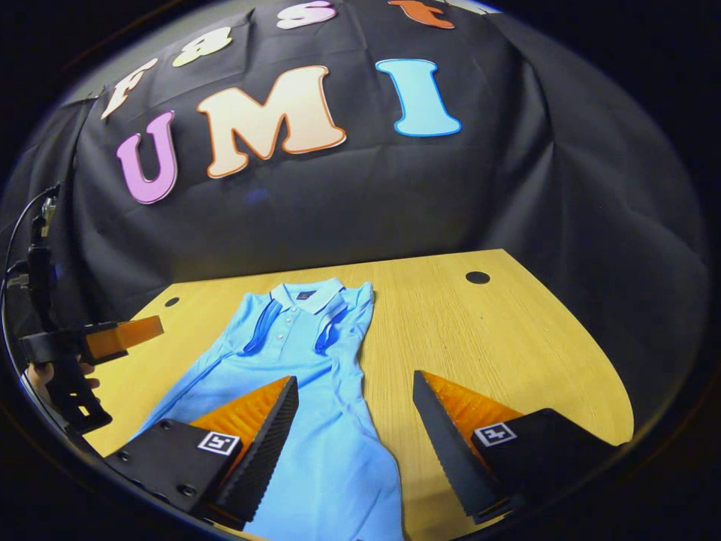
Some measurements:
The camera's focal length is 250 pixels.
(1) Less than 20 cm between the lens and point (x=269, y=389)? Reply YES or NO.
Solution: YES
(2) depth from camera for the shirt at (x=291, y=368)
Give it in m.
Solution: 0.304 m
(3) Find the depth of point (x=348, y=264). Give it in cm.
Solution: 61.6 cm
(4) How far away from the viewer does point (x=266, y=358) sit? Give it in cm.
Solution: 32.3 cm
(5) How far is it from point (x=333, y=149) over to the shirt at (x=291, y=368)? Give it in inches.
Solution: 19.7 in
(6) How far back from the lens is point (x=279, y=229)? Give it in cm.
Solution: 56.4 cm
